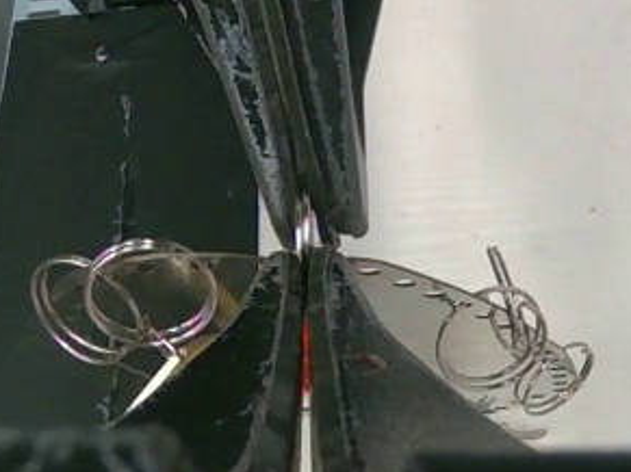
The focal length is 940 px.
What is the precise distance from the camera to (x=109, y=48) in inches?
18.03

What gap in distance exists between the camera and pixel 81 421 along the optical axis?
15.31 inches

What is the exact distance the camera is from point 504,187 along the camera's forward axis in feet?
1.341

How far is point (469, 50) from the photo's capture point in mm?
437

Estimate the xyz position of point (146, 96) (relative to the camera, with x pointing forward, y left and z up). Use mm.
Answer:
(445, 81, 67)

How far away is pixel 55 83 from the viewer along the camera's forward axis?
45.3 cm

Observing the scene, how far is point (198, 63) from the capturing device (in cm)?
45.0

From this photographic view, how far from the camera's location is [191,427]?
0.082m

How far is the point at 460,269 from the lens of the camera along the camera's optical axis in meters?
0.396

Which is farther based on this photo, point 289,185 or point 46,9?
point 46,9

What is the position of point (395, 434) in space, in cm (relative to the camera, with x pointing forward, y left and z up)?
(8.0, -0.7, -1.6)

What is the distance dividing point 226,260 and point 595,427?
0.526 ft

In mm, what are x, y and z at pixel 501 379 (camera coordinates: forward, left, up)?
(372, -73, -56)

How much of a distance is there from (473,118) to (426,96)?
0.024 meters

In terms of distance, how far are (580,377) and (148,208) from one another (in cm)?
19.8

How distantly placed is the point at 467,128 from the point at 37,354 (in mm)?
211

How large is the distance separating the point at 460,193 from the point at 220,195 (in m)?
0.107

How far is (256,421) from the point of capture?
83 mm
